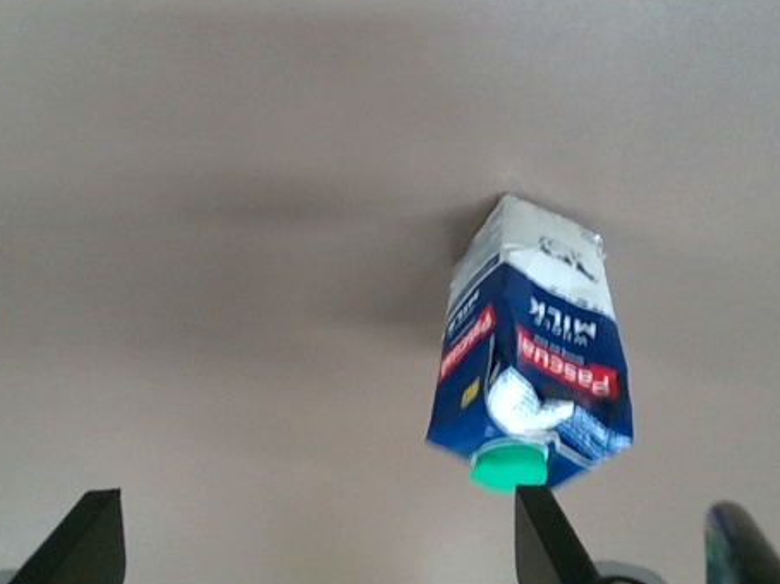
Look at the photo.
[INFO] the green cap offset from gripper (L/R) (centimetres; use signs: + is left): -7.3
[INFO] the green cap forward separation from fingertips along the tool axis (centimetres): 12.0
